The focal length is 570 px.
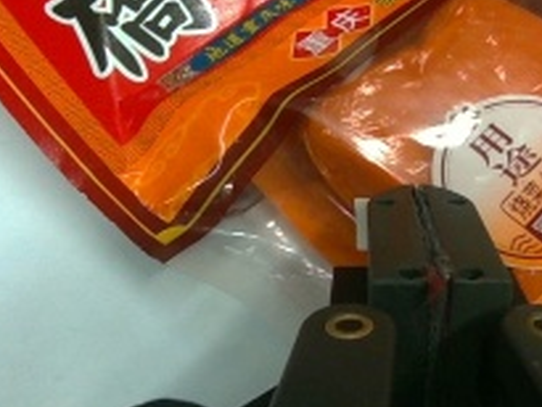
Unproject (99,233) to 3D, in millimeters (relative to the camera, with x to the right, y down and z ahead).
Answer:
(-35, 6, 124)

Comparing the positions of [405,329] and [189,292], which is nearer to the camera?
[405,329]

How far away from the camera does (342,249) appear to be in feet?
0.366

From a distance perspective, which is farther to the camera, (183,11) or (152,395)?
(183,11)

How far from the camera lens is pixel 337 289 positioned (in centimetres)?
8.8

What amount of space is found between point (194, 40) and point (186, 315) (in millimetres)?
59

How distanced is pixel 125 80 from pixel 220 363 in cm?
6.0

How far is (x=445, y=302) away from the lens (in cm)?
7.3

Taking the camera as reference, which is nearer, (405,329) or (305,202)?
(405,329)

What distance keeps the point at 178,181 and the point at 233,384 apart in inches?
1.57

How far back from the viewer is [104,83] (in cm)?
12.2

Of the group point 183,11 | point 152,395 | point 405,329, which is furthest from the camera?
point 183,11

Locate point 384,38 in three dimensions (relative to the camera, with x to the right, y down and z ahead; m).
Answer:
(0.024, -0.035, 0.120)

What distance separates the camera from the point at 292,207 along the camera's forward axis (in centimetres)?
12.0

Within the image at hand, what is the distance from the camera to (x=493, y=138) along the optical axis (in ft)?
0.337

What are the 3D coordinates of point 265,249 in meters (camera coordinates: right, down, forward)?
(-0.001, 0.010, 0.120)

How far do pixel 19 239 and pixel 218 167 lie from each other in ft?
0.146

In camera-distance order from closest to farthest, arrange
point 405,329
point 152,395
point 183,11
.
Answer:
point 405,329 → point 152,395 → point 183,11

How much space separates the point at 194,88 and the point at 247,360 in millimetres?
56

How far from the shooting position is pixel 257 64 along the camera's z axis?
0.401 ft

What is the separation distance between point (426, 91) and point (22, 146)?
3.46 inches

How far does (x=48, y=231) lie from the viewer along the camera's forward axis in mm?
125

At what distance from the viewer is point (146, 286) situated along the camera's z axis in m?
0.119
